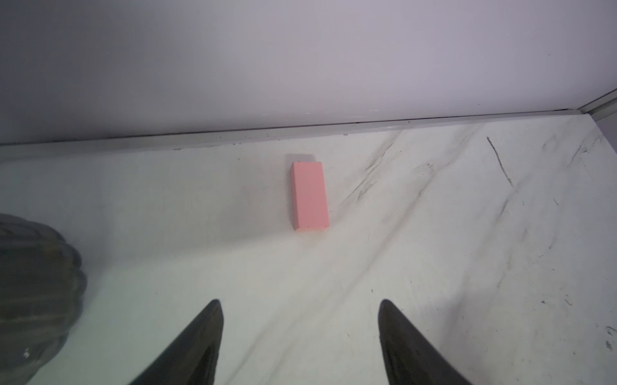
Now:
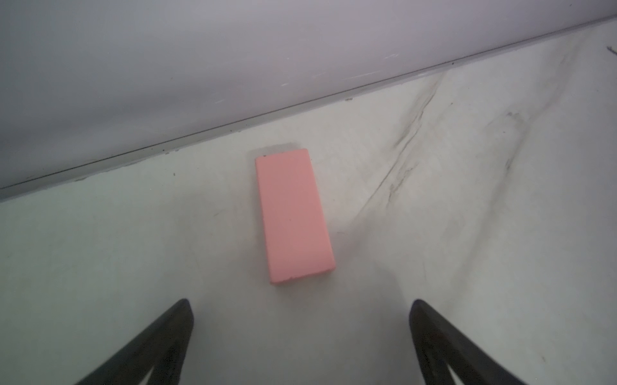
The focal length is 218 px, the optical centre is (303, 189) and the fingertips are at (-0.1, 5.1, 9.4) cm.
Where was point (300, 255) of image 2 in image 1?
[314, 218]
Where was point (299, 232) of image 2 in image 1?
[314, 206]
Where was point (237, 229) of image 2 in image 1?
[276, 199]
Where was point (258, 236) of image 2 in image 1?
[288, 205]
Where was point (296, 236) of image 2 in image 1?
[312, 208]
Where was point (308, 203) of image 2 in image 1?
[320, 193]
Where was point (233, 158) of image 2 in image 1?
[275, 156]
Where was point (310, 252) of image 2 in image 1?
[318, 217]
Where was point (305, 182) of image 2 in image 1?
[319, 181]
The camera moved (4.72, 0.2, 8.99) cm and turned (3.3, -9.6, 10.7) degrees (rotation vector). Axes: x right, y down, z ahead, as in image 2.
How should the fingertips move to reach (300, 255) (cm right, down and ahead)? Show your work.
In image 1: (314, 218)
Lens distortion: small
Without the rotation = (314, 218) rotated by (-3.3, 9.6, -10.7) degrees = (358, 226)
Shift in x = 358 - 300 = 58 px
Pixels from centre = 358 - 303 = 55 px
Depth = (focal length * move right - pixels from centre * move ahead) / shift = (218 * 4.72 - 55 * 8.99) / 58 = (1028.96 - 494.45) / 58 = 534.51 / 58 = 9.2 cm
Right of the camera ~ -0.1 cm
Down from the camera ~ 2.6 cm
From the fingertips = (right, down, depth) - fingertips = (-0.1, 2.6, 9.2) - (-0.1, 5.1, 9.4) = (0.0, -2.5, -0.2) cm
Is that point where the fingertips would close? no
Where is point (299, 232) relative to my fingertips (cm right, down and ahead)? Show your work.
In image 1: (314, 206)
Lens distortion: small
Without the rotation = (314, 206) rotated by (-3.3, 9.6, -10.7) degrees = (356, 213)
Shift in x = 356 - 299 = 57 px
Pixels from centre = 356 - 303 = 53 px
Depth = (focal length * move right - pixels from centre * move ahead) / shift = (218 * 4.72 - 53 * 8.99) / 57 = (1028.96 - 476.47) / 57 = 552.49 / 57 = 9.7 cm
Right of the camera = (x - centre x) * depth / focal length = (299 - 303) * 9.7 / 218 = -0.2 cm
Down from the camera = (y - centre y) * depth / focal length = (232 - 189) * 9.7 / 218 = 1.9 cm
From the fingertips = (right, down, depth) - fingertips = (-0.2, 1.9, 9.7) - (-0.1, 5.1, 9.4) = (-0.1, -3.2, 0.3) cm
Is that point where the fingertips would close? no
